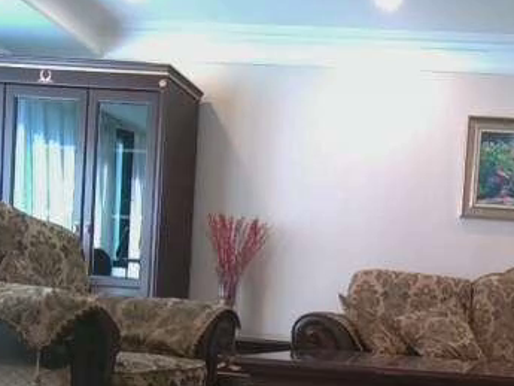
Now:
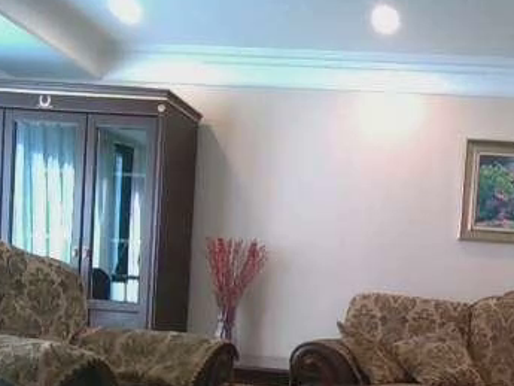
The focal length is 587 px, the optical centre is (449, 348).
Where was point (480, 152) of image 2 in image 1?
[482, 129]
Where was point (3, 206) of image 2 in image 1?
[4, 183]
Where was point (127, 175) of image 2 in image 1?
[128, 151]
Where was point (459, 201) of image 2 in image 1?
[461, 179]
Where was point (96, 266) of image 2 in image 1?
[97, 245]
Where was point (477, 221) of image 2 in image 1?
[479, 198]
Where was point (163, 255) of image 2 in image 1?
[164, 231]
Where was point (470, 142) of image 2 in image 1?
[471, 119]
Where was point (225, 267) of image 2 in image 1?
[227, 244]
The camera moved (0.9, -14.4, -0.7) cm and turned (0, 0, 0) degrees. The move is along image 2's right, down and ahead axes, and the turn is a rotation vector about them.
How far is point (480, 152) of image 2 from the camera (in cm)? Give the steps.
In image 1: (482, 129)
Lens distortion: small
Without the rotation = (482, 129) rotated by (0, 0, 0) degrees = (482, 129)
Shift in y = 129 - 152 = -23 px
Pixels from centre = 129 - 348 = -219 px
Depth = (focal length * move down - pixels from centre * move ahead) / shift = (587 * (-14.4) - (-219) * (-0.7)) / (-23) = (-8452.8 - 153.3) / (-23) = -8606.1 / (-23) = 374.2 cm
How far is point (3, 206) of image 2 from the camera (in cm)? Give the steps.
In image 1: (4, 183)
Lens distortion: too large to triangulate
Estimated depth ~ 351.6 cm
